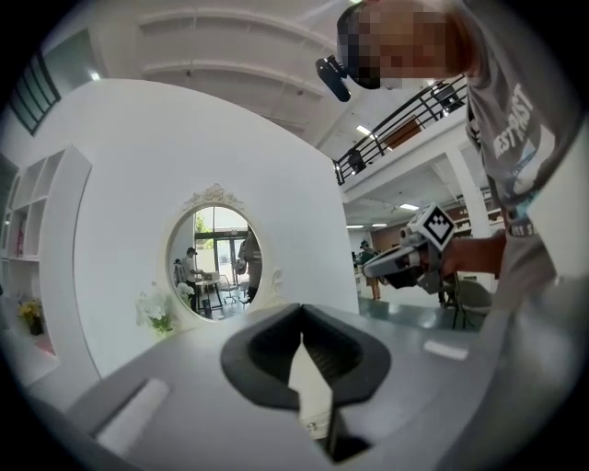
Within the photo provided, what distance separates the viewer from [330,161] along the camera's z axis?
3.787ft

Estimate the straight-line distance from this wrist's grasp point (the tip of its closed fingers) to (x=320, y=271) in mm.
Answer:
800

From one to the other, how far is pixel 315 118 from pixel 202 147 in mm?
4746

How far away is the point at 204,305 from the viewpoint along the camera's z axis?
56.0 cm

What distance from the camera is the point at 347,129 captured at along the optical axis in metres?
3.73

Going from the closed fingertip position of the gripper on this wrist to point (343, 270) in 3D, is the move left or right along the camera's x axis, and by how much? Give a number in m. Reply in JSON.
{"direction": "right", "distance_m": 0.343}

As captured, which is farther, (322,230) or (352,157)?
(352,157)

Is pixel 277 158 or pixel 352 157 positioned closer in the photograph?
pixel 277 158

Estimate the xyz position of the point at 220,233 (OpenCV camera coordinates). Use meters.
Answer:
(-0.386, -0.014, 0.651)

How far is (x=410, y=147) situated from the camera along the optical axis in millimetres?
1712

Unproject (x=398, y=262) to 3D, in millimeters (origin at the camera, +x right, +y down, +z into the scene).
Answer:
(194, 51, 226)

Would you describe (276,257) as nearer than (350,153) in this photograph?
Yes

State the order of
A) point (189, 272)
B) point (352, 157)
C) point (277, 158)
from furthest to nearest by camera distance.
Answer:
point (352, 157), point (277, 158), point (189, 272)

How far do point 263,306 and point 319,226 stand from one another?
607 mm

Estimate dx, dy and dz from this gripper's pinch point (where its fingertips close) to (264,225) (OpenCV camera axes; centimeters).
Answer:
(-18.1, -10.9, 62.7)

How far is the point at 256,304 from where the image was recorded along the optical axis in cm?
62.2

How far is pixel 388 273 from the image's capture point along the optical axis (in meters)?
0.23

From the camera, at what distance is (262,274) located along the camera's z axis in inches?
26.20

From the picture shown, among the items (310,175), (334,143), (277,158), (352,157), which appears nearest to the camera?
(277,158)

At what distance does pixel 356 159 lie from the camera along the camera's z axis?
119.74 inches

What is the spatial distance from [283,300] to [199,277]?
444 millimetres

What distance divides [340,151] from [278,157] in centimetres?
487.7

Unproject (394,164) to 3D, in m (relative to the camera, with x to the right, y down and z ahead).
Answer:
(1.801, -1.329, 2.084)

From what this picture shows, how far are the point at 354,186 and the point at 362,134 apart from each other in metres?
2.67

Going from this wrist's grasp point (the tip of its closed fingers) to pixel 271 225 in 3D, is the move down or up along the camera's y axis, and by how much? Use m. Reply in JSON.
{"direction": "up", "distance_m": 0.110}

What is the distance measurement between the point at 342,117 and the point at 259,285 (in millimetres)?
4512

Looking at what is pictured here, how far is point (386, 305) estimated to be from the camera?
2425 millimetres
